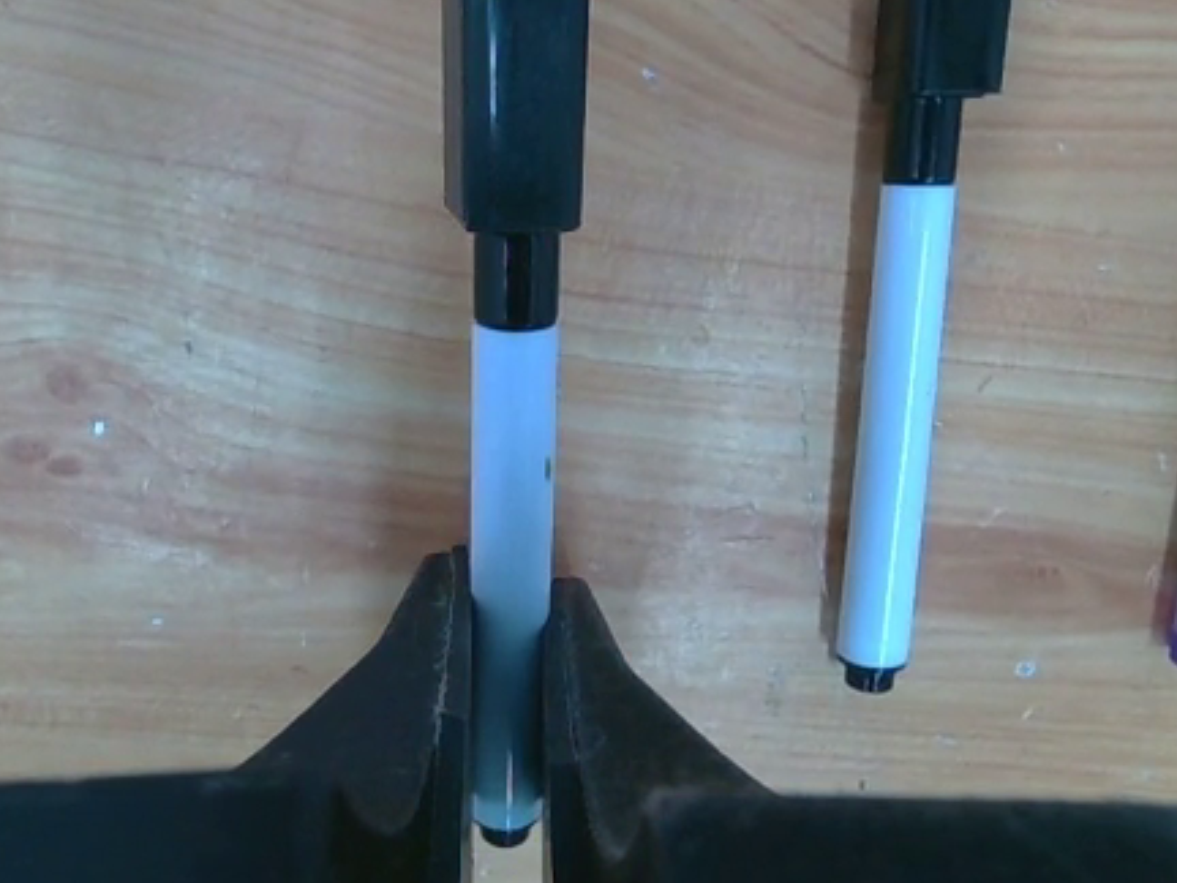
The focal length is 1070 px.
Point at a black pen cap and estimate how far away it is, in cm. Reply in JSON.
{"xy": [510, 28], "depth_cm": 9.1}
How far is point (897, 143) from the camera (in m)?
0.132
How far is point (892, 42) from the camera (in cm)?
12.9
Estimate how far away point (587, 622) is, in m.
0.120
